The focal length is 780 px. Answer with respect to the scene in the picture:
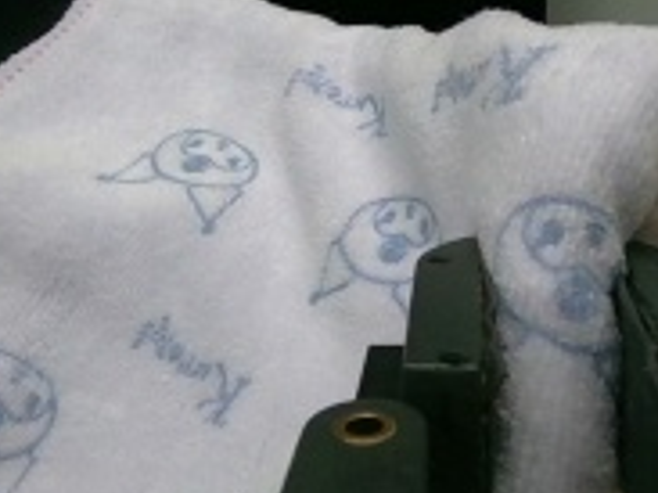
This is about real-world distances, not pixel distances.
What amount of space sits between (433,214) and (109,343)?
0.180 ft

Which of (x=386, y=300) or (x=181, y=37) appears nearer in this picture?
(x=386, y=300)

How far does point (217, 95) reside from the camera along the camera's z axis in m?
0.167

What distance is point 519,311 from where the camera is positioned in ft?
0.290

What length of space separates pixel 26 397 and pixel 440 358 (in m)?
0.077

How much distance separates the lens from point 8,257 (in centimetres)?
14.1

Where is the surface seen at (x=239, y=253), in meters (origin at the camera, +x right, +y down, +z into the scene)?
(-0.014, 0.001, 0.132)

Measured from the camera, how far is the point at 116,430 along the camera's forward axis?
120 millimetres

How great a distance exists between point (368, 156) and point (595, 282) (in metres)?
0.057

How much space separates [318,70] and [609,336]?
0.093 m

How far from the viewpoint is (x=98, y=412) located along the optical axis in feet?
0.405

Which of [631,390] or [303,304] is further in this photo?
[303,304]

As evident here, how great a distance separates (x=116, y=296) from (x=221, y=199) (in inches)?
0.93

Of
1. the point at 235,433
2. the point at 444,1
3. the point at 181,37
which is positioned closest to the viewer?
the point at 235,433

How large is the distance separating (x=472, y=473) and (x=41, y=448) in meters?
0.073

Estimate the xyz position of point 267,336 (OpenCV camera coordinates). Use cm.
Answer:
(-0.8, 1.3, 11.8)

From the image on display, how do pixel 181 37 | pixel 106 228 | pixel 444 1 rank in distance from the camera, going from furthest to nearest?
1. pixel 444 1
2. pixel 181 37
3. pixel 106 228

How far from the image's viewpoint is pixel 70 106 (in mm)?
172

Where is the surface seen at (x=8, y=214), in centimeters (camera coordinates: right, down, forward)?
(-5.3, -0.5, 14.5)

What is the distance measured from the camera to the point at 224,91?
16.7 centimetres

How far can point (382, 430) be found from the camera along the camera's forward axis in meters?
0.071

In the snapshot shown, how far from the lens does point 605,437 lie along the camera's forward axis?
3.33 inches

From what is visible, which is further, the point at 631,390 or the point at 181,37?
the point at 181,37
